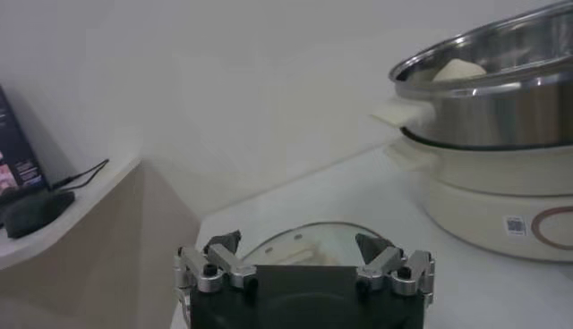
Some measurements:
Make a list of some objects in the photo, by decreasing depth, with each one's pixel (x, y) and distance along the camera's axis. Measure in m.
- black screen: [19, 165]; 0.600 m
- glass pot lid: [330, 243]; 0.460 m
- black computer mouse: [30, 214]; 0.405 m
- white electric cooker: [484, 113]; 0.265 m
- stainless steel steamer pot: [524, 100]; 0.241 m

